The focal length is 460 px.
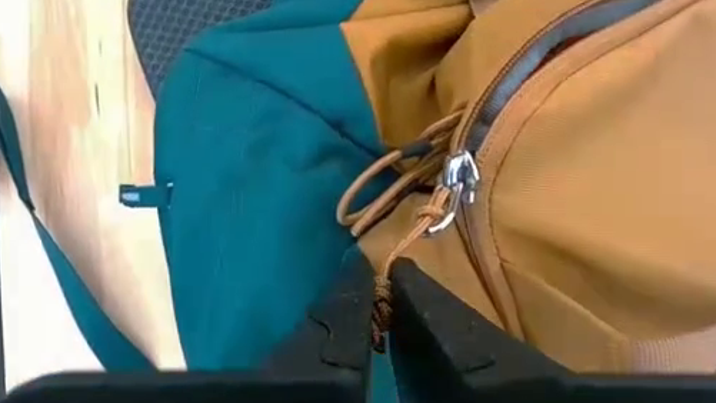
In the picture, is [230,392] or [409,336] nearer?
[230,392]

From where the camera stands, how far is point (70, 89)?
263 millimetres

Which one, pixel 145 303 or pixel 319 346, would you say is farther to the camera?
pixel 145 303

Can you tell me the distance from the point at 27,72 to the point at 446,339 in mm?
297

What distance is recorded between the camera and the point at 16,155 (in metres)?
0.252

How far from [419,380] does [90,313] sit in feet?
0.780

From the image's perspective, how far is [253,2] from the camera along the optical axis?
22.7 centimetres

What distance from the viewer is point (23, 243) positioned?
0.257 m

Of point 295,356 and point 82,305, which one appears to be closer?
point 295,356

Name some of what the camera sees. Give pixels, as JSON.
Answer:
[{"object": "pull cord", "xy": [380, 293]}, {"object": "silver zipper slider", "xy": [459, 177]}]

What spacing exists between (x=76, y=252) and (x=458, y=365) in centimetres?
26.3

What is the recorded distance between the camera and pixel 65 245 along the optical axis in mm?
257

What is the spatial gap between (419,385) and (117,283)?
23.7cm

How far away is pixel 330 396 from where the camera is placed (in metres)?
0.034

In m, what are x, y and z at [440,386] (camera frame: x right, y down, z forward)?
(0.012, 0.026, 0.066)

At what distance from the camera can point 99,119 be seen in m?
0.264

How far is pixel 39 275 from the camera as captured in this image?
10.09 inches

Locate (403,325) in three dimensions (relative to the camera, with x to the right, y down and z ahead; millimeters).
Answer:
(8, 22, 83)
